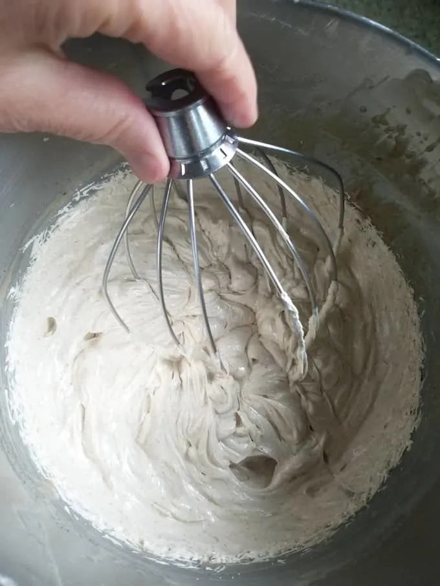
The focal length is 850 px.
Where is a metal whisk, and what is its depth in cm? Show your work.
Location: (203, 159)
Edge pixels: (159, 77), (304, 371)
Size in the image = sqrt((304 - 159)^2 + (371 - 77)^2) = 328 px
True size ≈ 12.6 cm
Depth = focal length * true size / size in the image = 850 * 12.6 / 328 = 32.7 cm
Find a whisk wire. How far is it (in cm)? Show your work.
Location: (266, 265)
Edge pixels: (211, 174), (305, 366)
Size in the image = sqrt((305 - 211)^2 + (366 - 174)^2) = 214 px
True size ≈ 8.8 cm
Depth = focal length * true size / size in the image = 850 * 8.8 / 214 = 35.0 cm
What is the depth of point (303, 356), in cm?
41.6
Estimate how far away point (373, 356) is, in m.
0.43
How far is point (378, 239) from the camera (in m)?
0.43
